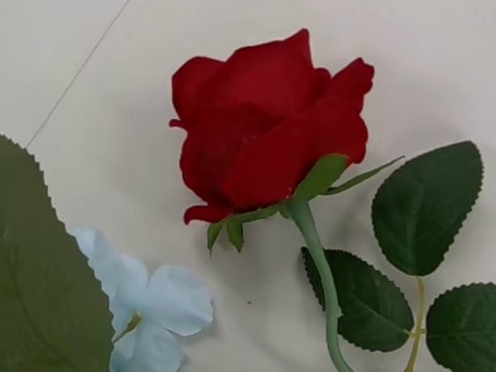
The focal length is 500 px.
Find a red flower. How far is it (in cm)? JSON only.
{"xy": [253, 127], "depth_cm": 17.4}
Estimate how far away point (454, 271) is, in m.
0.214
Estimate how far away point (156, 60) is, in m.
0.258
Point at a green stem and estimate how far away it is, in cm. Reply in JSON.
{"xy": [301, 214], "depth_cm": 18.9}
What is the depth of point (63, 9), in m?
0.273
